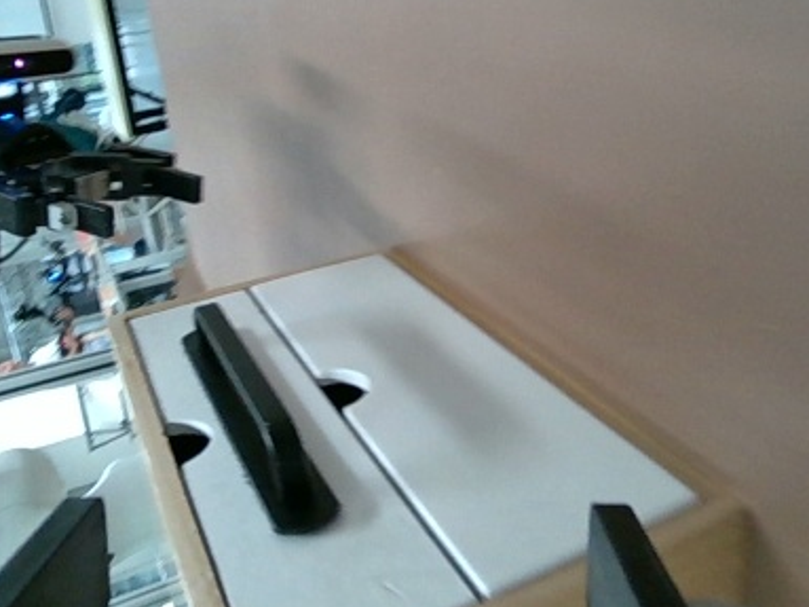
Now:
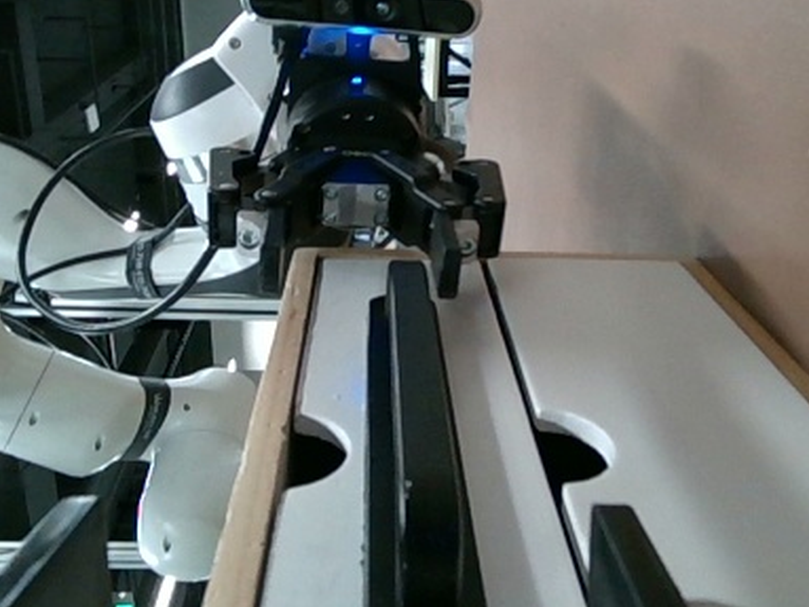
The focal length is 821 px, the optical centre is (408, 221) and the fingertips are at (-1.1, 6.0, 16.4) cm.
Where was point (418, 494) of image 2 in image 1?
[275, 426]
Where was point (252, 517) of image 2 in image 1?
[171, 482]
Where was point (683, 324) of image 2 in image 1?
[391, 296]
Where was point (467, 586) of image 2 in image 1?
[310, 469]
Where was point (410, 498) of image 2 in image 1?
[271, 430]
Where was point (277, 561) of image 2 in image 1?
[197, 499]
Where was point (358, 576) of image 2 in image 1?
[247, 489]
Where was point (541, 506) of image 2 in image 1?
[335, 423]
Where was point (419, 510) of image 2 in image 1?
[277, 434]
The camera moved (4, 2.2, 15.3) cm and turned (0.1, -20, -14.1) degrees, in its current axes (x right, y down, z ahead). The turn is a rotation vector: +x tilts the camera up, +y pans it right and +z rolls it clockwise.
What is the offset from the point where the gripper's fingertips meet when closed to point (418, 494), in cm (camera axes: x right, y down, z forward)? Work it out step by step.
In image 1: (275, 426)
Lens distortion: small
Without the rotation = (275, 426) rotated by (-0.1, 20, 14.1) degrees = (515, 423)
Disparity in x = 515 - 418 = 97 px
Pixels from centre = 515 - 408 = 107 px
Depth = (focal length * move right - pixels from centre * move ahead) / disparity = (821 * 4 - 107 * 15.3) / 97 = (3284 - 1637.1) / 97 = 1646.9 / 97 = 17.0 cm
Right of the camera = (x - centre x) * depth / focal length = (418 - 408) * 17.0 / 821 = 0.2 cm
Down from the camera = (y - centre y) * depth / focal length = (494 - 221) * 17.0 / 821 = 5.7 cm
From the fingertips = (right, down, depth) - fingertips = (0.2, 5.7, 17.0) - (-1.1, 6.0, 16.4) = (1.3, -0.3, 0.6) cm
Between the fingers? maybe
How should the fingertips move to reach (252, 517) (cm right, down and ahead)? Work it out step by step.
In image 1: (171, 482)
Lens distortion: small
Without the rotation = (171, 482) rotated by (-0.1, 20, 14.1) degrees = (408, 443)
Disparity in x = 408 - 252 = 156 px
Pixels from centre = 408 - 408 = 0 px
Depth = (focal length * move right - pixels from centre * move ahead) / disparity = (821 * 4 - 0 * 15.3) / 156 = (3284 - 0) / 156 = 3284 / 156 = 21.1 cm
Right of the camera = (x - centre x) * depth / focal length = (252 - 408) * 21.1 / 821 = -4.0 cm
Down from the camera = (y - centre y) * depth / focal length = (517 - 221) * 21.1 / 821 = 7.6 cm
From the fingertips = (right, down, depth) - fingertips = (-4.0, 7.6, 21.1) - (-1.1, 6.0, 16.4) = (-2.9, 1.6, 4.7) cm
Between the fingers? no
